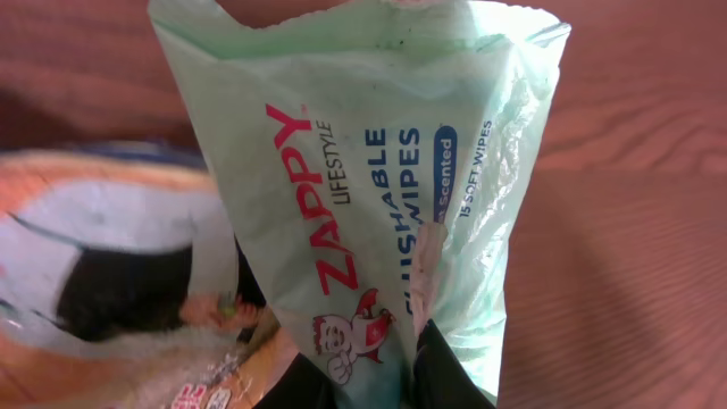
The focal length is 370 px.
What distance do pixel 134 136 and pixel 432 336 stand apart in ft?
0.419

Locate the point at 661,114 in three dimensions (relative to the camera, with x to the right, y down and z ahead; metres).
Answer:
(0.241, -0.074, 0.298)

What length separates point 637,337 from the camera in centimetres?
23.9

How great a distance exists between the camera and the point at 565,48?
0.835ft

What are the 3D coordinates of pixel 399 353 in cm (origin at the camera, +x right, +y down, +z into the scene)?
(0.7, 3.0, 7.4)

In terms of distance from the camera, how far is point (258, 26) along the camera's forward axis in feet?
0.528

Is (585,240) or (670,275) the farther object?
(670,275)

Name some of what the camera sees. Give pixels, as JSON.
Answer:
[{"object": "wipes", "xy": [375, 194]}]

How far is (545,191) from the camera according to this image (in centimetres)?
22.2

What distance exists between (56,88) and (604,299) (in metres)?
0.295

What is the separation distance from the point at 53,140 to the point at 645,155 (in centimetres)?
35.4

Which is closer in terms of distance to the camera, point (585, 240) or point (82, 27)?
point (82, 27)

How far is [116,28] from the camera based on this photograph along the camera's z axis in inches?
5.42

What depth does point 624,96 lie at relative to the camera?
0.912 ft

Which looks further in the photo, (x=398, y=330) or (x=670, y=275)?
(x=670, y=275)

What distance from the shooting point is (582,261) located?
22.6 centimetres

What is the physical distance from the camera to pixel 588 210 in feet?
0.778

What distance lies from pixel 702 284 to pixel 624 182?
112mm
